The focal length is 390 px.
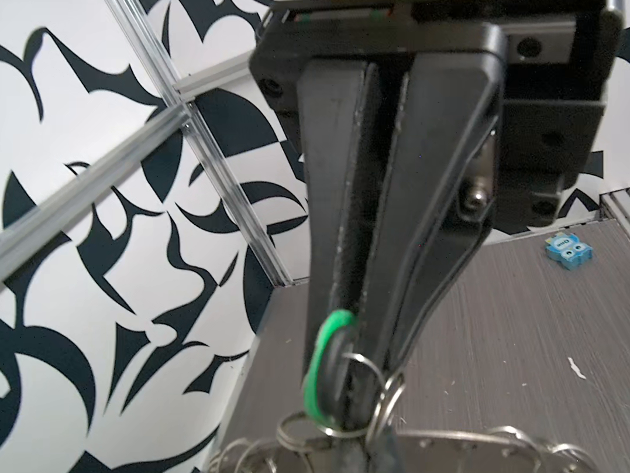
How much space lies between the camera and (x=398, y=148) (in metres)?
0.087

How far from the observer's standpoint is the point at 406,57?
9.3 centimetres

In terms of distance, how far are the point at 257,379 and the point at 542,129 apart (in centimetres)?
72.6

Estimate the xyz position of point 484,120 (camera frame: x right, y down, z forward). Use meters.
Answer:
(0.039, -0.025, 0.084)

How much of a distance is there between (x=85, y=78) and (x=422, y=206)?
2.260 feet

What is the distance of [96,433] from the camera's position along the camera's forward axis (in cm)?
54.9

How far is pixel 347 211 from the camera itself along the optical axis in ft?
0.292

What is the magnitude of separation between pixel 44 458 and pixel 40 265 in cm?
20.6

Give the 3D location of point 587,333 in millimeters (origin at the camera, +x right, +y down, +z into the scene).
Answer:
(392, 131, 522)

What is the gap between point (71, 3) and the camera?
0.628m

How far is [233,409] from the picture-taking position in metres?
0.738

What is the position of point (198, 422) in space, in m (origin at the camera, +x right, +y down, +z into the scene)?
(-0.190, 0.290, 0.696)

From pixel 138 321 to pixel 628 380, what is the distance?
68.5 centimetres

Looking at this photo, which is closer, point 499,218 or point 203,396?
point 499,218

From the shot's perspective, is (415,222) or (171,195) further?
(171,195)

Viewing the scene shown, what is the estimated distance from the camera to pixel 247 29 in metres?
0.689

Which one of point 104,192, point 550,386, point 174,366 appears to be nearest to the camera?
point 550,386

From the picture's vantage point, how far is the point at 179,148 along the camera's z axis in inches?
30.84

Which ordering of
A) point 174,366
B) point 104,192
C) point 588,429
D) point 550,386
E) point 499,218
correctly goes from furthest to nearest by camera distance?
1. point 174,366
2. point 104,192
3. point 550,386
4. point 588,429
5. point 499,218

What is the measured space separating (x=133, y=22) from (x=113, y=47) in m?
0.059

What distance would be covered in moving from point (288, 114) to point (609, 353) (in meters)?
0.574

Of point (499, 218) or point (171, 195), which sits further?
point (171, 195)

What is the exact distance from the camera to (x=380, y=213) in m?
0.086
